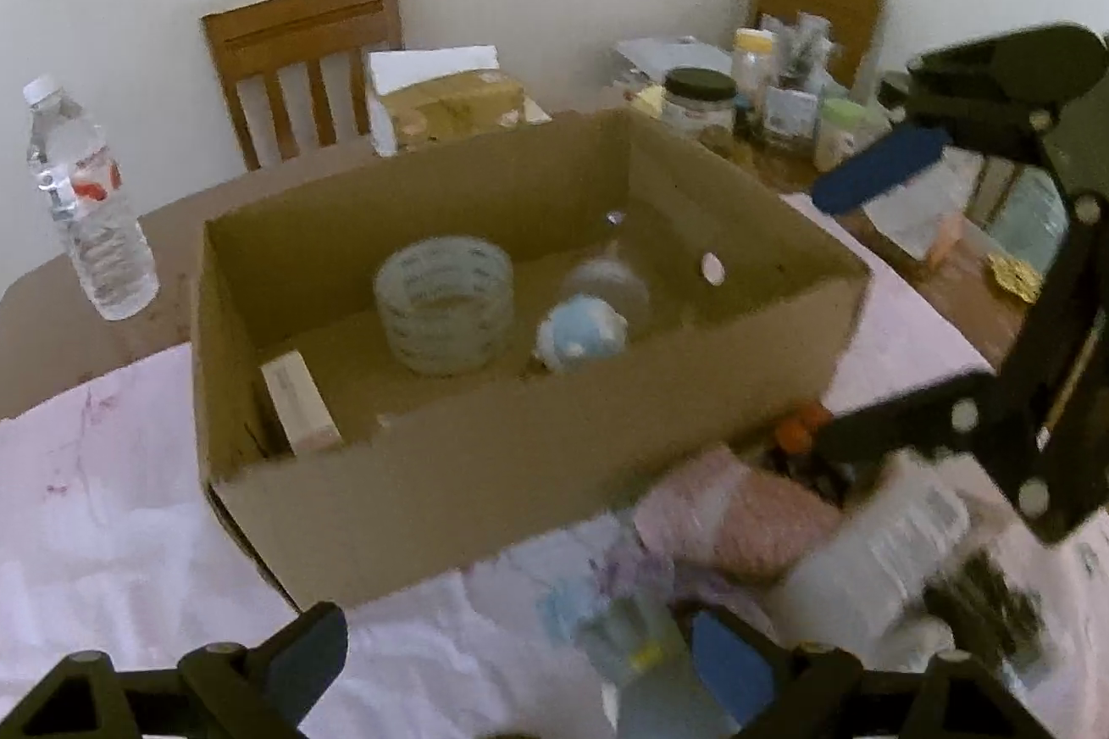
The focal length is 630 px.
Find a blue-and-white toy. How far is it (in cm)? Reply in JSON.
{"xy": [584, 335], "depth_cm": 32.2}
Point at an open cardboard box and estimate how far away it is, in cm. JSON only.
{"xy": [529, 453], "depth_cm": 23.6}
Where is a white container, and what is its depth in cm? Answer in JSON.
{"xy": [876, 563], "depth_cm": 20.3}
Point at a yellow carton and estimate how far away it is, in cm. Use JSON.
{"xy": [457, 106], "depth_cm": 49.9}
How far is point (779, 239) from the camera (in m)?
0.299
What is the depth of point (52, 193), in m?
0.347
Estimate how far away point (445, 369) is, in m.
0.360
